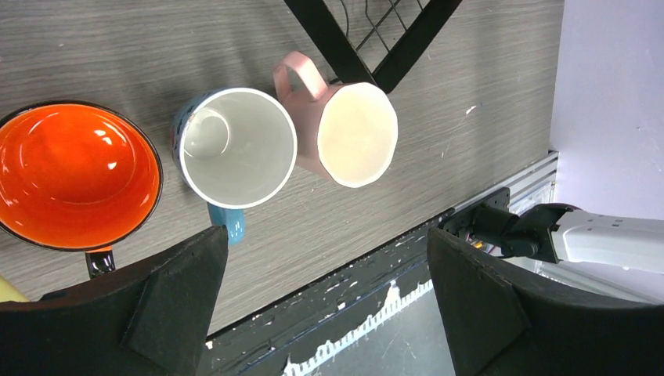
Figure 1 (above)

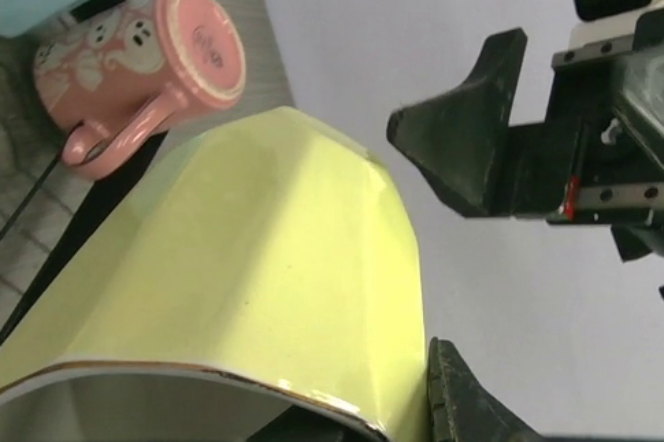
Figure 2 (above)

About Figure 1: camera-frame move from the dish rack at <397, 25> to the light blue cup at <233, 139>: 16.7 centimeters left, 13.8 centimeters down and 6.1 centimeters back
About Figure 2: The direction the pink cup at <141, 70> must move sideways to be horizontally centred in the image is right.
